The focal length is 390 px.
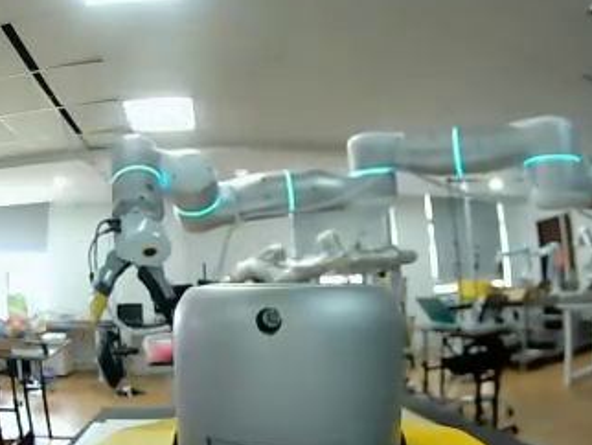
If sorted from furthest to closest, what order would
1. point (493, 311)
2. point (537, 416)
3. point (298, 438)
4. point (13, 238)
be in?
point (13, 238) → point (493, 311) → point (537, 416) → point (298, 438)

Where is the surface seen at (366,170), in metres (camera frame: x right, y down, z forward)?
(0.153, -0.115, 0.832)

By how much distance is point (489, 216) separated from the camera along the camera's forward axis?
4802mm

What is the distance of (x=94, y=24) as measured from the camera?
1952mm

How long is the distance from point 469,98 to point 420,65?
77.6 centimetres

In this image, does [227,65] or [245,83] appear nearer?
[227,65]

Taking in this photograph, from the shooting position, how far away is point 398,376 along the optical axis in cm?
7.4

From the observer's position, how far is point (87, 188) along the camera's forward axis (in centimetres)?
449.2

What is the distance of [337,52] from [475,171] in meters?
2.141

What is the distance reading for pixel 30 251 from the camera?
14.036ft

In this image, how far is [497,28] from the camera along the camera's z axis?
7.129 feet

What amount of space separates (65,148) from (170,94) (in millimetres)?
1615

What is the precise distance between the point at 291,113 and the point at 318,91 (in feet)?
1.495

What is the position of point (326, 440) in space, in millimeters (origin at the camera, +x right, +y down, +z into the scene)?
(6, 40, 64)

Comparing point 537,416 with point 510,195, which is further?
point 510,195

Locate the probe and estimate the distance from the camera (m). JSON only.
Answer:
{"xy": [291, 355], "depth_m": 0.068}

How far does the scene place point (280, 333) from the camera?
6.9cm

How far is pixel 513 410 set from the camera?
2.248 meters
